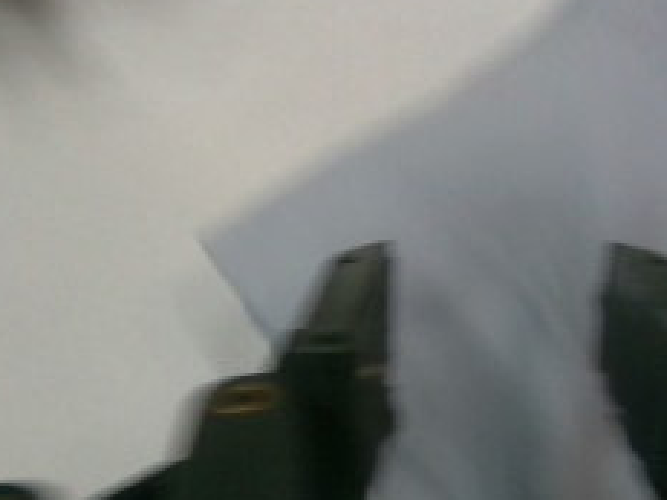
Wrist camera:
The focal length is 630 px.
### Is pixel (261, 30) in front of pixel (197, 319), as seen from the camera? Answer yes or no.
no

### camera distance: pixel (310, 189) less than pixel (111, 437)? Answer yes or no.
no

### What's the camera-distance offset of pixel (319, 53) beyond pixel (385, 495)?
11.3cm

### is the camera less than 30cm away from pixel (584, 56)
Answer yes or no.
yes

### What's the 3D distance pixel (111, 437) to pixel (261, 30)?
18.8cm

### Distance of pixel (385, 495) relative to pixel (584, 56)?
15.1cm

